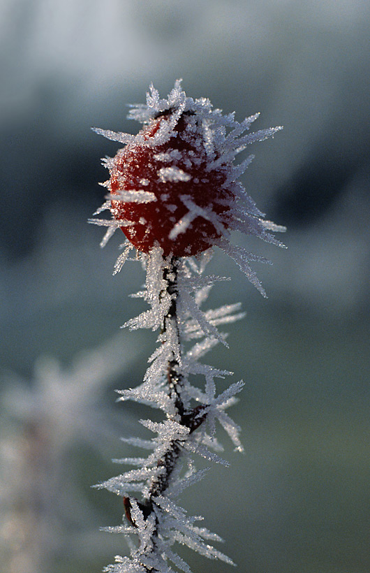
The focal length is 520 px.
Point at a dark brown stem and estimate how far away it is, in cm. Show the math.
Location: (178, 401)
Opposite edges: (153, 541), (178, 258)
Size in the image = √((178 − 153)² + (541 − 258)²) = 284 px
Physical size ≈ 2.9 cm
Depth = focal length × physical size / size in the image = 520 × 2.9 / 284 = 5.3 cm
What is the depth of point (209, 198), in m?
0.05
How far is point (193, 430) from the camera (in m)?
0.05
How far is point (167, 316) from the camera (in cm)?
5.0
